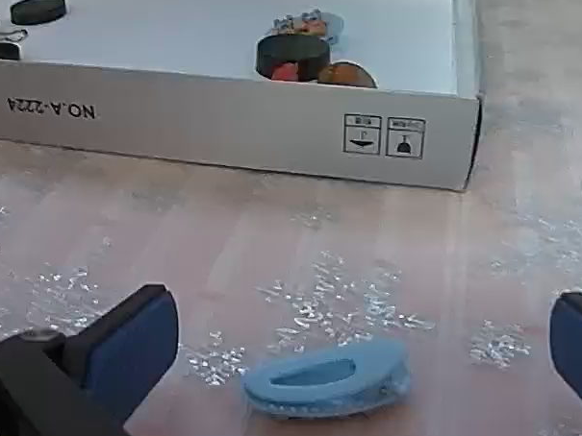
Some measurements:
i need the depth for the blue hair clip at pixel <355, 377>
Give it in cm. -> Approximately 15.6 cm.
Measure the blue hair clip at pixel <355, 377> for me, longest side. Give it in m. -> Approximately 0.038 m.
